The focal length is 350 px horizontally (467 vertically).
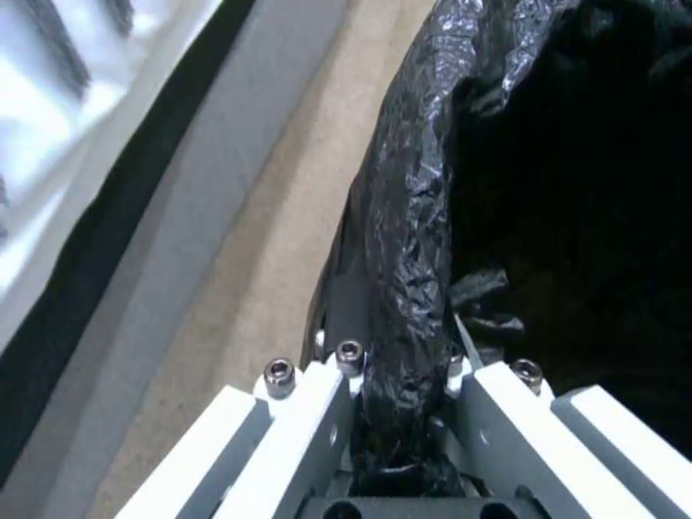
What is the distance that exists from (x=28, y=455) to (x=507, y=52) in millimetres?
507

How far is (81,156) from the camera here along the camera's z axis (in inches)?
10.61

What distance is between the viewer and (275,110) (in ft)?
2.10

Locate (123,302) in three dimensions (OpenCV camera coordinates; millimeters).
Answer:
(-279, 35, 434)

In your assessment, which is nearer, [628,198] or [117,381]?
[628,198]

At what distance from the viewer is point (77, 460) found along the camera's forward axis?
1.405 feet

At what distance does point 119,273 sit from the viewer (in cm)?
41.7

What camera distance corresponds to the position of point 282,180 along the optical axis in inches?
25.15

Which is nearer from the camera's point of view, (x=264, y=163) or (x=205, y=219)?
(x=205, y=219)

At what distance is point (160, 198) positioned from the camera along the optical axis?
0.44m

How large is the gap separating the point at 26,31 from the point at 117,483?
0.43m

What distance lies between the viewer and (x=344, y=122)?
673 millimetres

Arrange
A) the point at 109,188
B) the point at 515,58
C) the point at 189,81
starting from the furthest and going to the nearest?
the point at 189,81 > the point at 109,188 > the point at 515,58

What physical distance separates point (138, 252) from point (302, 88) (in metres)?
0.41

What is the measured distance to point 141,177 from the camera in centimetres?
37.3

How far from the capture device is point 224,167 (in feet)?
1.80

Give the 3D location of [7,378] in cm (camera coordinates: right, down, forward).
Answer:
(-26.7, 6.7, 27.4)

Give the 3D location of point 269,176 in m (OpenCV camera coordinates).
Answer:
(-0.146, -0.120, 0.647)

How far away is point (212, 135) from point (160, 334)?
0.23m

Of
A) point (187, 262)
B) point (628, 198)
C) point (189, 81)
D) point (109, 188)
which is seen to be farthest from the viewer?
point (187, 262)

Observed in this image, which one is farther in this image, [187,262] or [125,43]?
[187,262]

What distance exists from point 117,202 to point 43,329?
0.347 ft

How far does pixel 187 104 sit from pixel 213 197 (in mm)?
139
